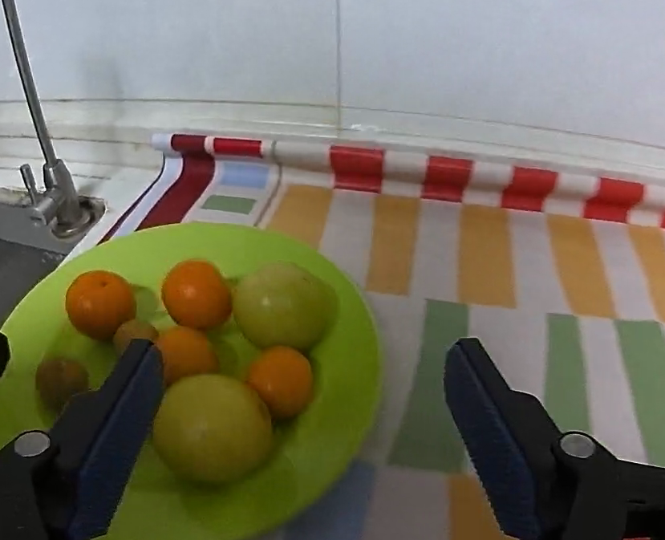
What's the depth to the striped cloth @ (658, 349)? In m, please. Format: JSON
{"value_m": 0.26}
Can you tell me whether the surface at (549, 485) or the surface at (252, 345) is closer to the camera? Format: JSON
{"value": "surface at (549, 485)"}
Give the depth of the surface at (612, 169) relative to the camera. In m, please. Format: JSON
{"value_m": 0.34}
